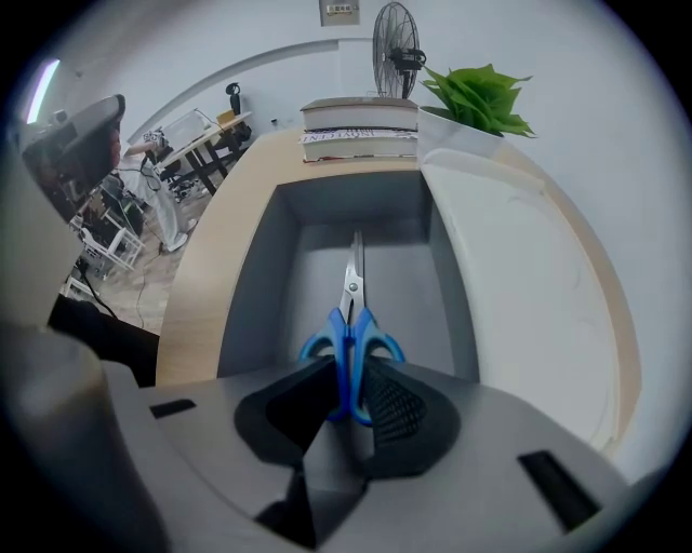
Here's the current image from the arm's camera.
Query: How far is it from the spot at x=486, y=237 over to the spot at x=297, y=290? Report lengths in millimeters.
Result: Around 141 mm
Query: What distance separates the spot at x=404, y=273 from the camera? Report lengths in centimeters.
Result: Around 13.5 cm
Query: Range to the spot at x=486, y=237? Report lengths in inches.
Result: Around 3.0 in
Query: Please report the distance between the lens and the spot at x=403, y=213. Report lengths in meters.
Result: Around 0.156 m
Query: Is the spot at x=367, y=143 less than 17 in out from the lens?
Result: Yep
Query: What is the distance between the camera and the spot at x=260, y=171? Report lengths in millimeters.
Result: Around 257 mm
